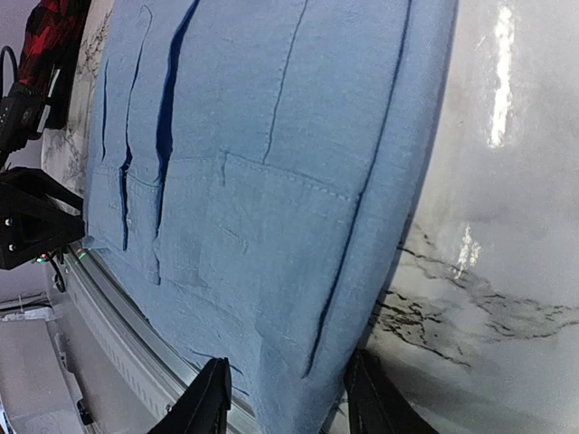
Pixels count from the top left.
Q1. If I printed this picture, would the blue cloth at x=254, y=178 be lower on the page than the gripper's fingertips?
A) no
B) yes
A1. A) no

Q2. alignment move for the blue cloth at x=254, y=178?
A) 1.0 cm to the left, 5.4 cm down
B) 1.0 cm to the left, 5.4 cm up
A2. B) 1.0 cm to the left, 5.4 cm up

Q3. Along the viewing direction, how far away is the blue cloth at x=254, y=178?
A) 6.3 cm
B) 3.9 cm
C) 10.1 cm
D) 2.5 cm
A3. C) 10.1 cm

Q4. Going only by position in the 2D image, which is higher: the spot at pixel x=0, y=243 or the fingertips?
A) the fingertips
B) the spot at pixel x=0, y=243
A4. B) the spot at pixel x=0, y=243

